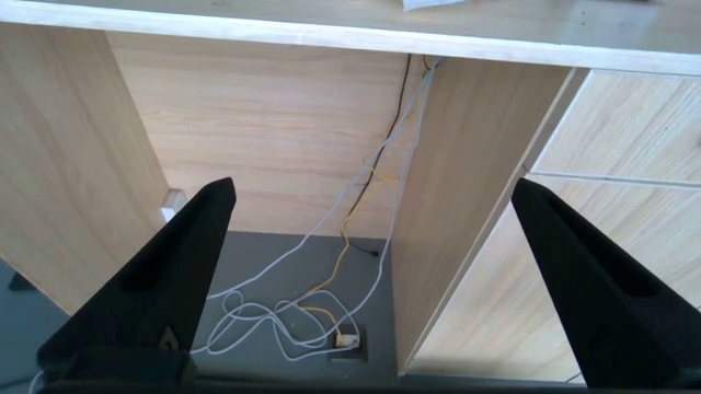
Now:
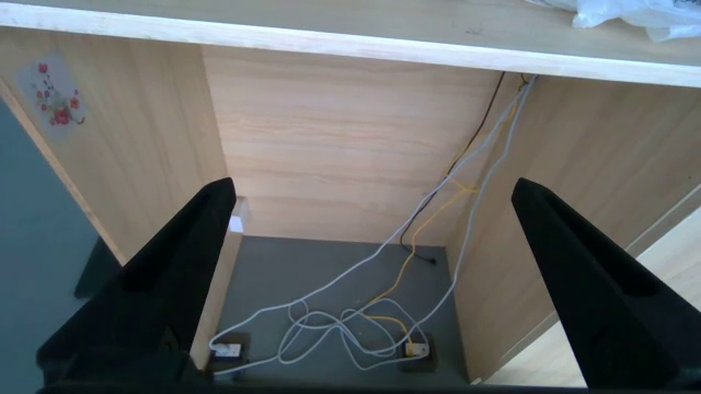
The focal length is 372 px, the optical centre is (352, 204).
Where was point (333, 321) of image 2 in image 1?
[266, 312]
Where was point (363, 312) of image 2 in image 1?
[297, 303]
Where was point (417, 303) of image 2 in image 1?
[354, 295]
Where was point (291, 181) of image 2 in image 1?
[224, 173]
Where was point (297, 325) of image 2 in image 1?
[229, 316]
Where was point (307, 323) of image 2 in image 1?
[240, 314]
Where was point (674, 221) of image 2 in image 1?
[501, 199]
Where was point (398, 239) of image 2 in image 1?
[337, 231]
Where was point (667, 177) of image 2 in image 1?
[500, 155]
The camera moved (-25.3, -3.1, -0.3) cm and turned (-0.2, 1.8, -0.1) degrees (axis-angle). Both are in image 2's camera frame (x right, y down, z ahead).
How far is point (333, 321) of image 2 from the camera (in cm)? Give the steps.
Same point in image 1: (266, 312)
Lens distortion: small
With the camera's turn undone = (266, 312) rotated by (0.2, -1.8, 0.1) degrees = (253, 311)
Parallax in x = 253 − 333 = -80 px
Pixels from centre = 253 − 352 = -99 px
Depth = (focal length × move right − pixels from centre × move ahead) ÷ parallax = (372 × (-25.3) − (-99) × (-0.3)) ÷ (-80) = (-9411.6 − 29.7) ÷ (-80) = -9441.3 ÷ (-80) = 118.0 cm
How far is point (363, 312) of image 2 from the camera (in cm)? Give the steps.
Same point in image 1: (297, 303)
Lens distortion: small
With the camera's turn undone = (297, 303) rotated by (0.2, -1.8, 0.1) degrees = (285, 302)
Parallax in x = 285 − 363 = -78 px
Pixels from centre = 285 − 352 = -67 px
Depth = (focal length × move right − pixels from centre × move ahead) ÷ parallax = (372 × (-25.3) − (-67) × (-0.3)) ÷ (-78) = (-9411.6 − 20.1) ÷ (-78) = -9431.7 ÷ (-78) = 120.9 cm
